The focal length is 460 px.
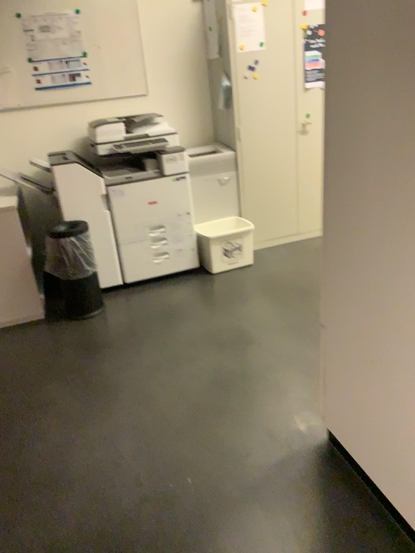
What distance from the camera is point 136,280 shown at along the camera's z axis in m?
3.36

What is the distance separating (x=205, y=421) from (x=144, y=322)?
40.8 inches

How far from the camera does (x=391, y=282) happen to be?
1.23 m

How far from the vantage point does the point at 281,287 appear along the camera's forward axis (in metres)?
3.15

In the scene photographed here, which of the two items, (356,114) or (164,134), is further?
(164,134)

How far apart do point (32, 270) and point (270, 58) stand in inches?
87.8

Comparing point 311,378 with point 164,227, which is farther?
point 164,227

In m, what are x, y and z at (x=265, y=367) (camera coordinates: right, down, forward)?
(0.30, 0.49, 2.34)

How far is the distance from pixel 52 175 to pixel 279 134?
1.69 meters

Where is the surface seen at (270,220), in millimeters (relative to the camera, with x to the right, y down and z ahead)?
(516, -406, 3742)

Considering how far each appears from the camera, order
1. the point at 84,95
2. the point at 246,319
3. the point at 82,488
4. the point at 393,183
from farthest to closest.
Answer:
1. the point at 84,95
2. the point at 246,319
3. the point at 82,488
4. the point at 393,183

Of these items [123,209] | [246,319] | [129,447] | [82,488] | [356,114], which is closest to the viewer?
[356,114]

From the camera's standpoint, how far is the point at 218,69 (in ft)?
11.7

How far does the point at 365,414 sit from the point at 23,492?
50.8 inches

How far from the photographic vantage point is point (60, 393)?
2.30 metres

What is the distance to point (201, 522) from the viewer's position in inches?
61.5

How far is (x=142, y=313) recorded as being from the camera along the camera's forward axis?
3.03m

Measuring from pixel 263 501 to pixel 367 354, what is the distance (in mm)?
654

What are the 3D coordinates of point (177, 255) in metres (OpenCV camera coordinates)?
(-0.22, -0.11, 3.40)

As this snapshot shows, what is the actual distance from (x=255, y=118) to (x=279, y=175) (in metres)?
0.48

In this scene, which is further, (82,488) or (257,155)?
(257,155)

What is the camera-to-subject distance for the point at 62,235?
112 inches

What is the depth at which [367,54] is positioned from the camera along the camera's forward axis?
1138 millimetres
